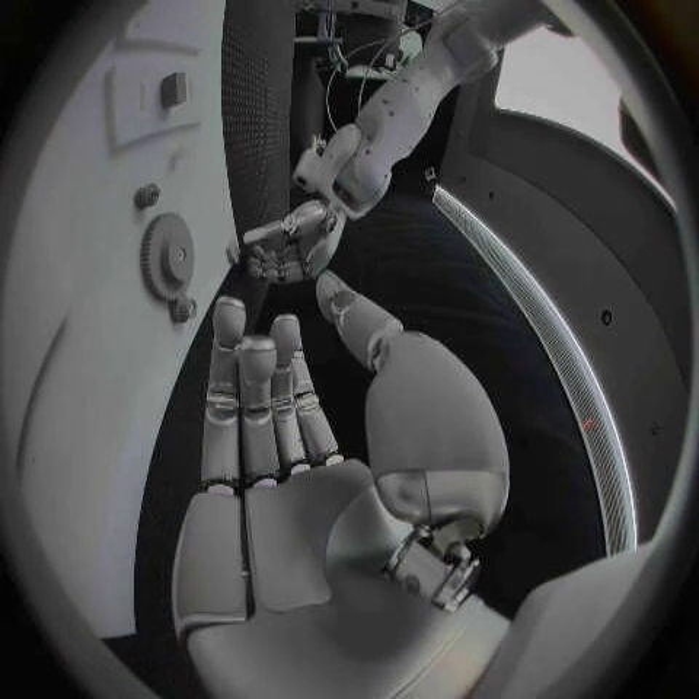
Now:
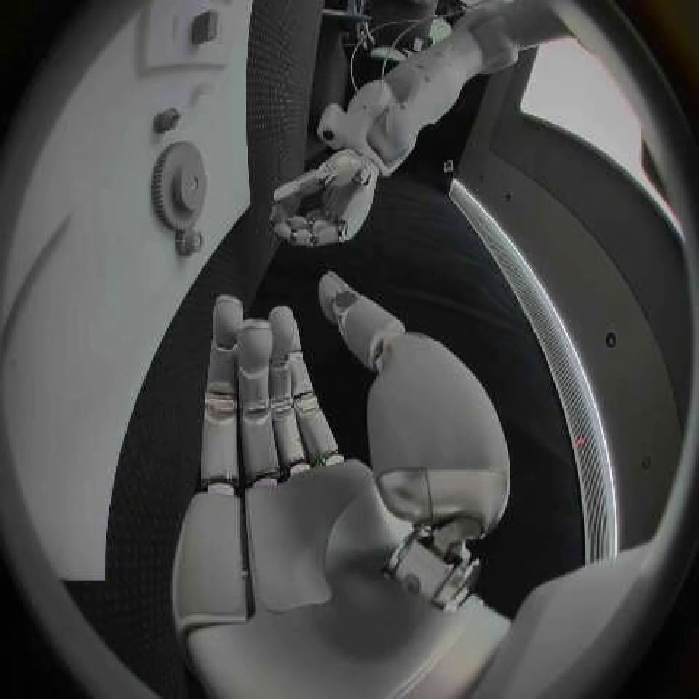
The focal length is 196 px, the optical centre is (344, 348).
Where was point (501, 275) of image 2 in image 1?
[492, 273]
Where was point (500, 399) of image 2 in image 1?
[502, 398]
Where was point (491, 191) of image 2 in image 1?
[474, 191]
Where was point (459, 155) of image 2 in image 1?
[440, 160]
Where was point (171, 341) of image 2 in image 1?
[176, 404]
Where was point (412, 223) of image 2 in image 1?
[400, 236]
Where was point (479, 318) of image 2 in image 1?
[474, 320]
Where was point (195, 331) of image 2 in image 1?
[198, 388]
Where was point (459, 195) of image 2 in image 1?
[443, 201]
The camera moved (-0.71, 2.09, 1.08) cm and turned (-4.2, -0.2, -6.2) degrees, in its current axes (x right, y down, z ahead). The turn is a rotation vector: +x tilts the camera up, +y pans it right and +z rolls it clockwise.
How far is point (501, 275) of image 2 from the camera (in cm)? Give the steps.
Same point in image 1: (492, 273)
Lens distortion: too large to triangulate
Depth by eye ≈ 135.0 cm
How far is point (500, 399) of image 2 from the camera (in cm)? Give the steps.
Same point in image 1: (502, 398)
Lens distortion: too large to triangulate
Depth by eye ≈ 76.4 cm
